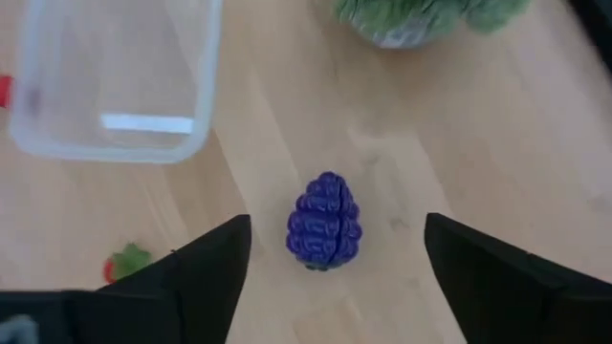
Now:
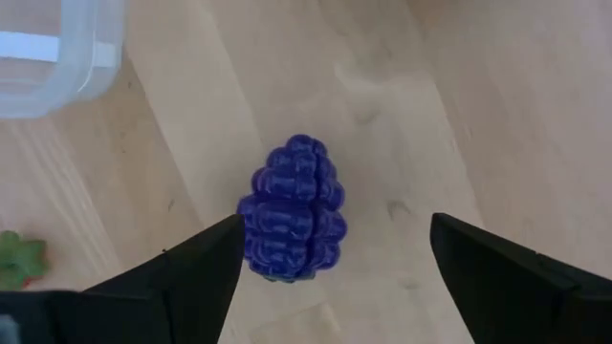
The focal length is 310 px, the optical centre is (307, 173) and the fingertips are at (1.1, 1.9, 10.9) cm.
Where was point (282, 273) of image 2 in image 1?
[320, 259]
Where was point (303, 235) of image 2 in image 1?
[333, 233]
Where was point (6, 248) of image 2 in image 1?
[130, 254]
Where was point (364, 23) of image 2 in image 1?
[365, 96]
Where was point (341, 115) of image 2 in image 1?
[353, 160]
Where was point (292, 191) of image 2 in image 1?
[325, 206]
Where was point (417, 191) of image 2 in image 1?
[411, 211]
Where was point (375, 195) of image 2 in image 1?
[380, 215]
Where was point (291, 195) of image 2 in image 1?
[325, 208]
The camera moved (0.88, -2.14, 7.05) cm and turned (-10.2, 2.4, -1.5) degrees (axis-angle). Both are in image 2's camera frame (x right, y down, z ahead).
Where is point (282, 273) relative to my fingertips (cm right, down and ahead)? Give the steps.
Same point in image 1: (320, 259)
Lens distortion: small
With the camera's turn undone = (320, 259) rotated by (10.2, -2.4, 1.5) degrees = (305, 202)
Shift in y = 202 - 273 = -71 px
Pixels from centre = 202 - 173 = 29 px
Depth = (focal length · move down - pixels from centre · move ahead) / shift = (310 · (-2.14) - 29 · 7.05) / (-71) = (-663.4 - 204.45) / (-71) = -867.85 / (-71) = 12.2 cm
Right of the camera = (x - centre x) · depth / focal length = (282 - 307) · 12.2 / 310 = -1.0 cm
Down from the camera = (y - centre y) · depth / focal length = (273 - 173) · 12.2 / 310 = 3.9 cm
Offset = (right, down, depth) - fingertips = (-1.0, 3.9, 12.2) - (1.1, 1.9, 10.9) = (-2.1, 2.0, 1.3) cm
Between the fingers? no
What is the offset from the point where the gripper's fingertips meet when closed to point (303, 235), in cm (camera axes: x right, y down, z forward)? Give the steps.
Same point in image 1: (333, 233)
Lens distortion: small
With the camera's turn undone = (333, 233) rotated by (10.2, -2.4, 1.5) degrees = (319, 177)
Shift in y = 177 - 235 = -58 px
Pixels from centre = 177 - 173 = 4 px
Depth = (focal length · move down - pixels from centre · move ahead) / shift = (310 · (-2.14) - 4 · 7.05) / (-58) = (-663.4 - 28.2) / (-58) = -691.6 / (-58) = 11.9 cm
Right of the camera = (x - centre x) · depth / focal length = (303 - 307) · 11.9 / 310 = -0.2 cm
Down from the camera = (y - centre y) · depth / focal length = (235 - 173) · 11.9 / 310 = 2.4 cm
Offset = (right, down, depth) - fingertips = (-0.2, 2.4, 11.9) - (1.1, 1.9, 10.9) = (-1.3, 0.5, 1.0) cm
Between the fingers? maybe
